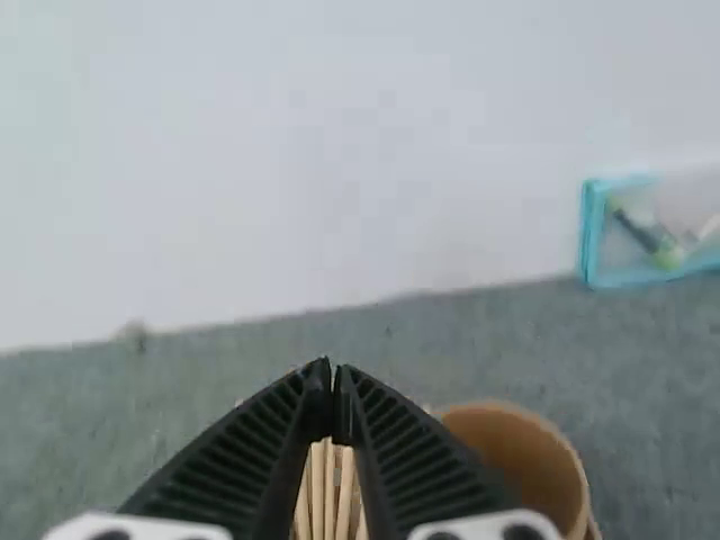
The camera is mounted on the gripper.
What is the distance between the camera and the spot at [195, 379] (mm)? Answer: 504
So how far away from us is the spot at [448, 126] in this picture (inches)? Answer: 18.2
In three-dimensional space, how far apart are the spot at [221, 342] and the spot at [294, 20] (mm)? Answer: 320
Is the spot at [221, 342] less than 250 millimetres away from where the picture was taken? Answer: no
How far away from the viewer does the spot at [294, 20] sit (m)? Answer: 0.398
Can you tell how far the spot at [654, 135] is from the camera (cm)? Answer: 48.1
